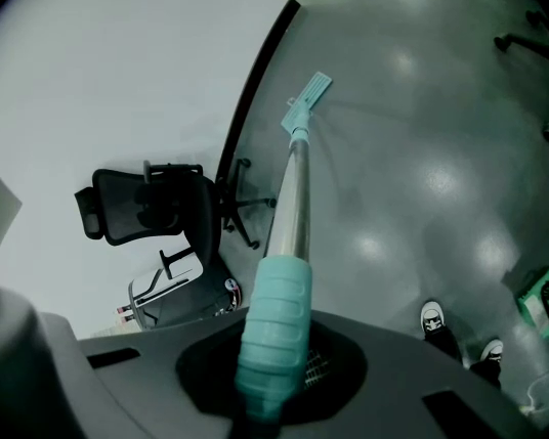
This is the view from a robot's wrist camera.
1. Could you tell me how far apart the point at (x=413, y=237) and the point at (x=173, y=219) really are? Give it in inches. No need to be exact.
Around 55 in.
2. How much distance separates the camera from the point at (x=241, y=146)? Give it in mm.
Around 1141 mm.
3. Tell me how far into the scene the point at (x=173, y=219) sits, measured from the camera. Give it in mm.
Around 1025 mm.
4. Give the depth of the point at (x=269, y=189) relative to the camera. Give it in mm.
Around 1010 mm.
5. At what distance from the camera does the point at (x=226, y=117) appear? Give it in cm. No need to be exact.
Around 98 cm.
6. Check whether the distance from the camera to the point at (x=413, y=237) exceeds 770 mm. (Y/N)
N.
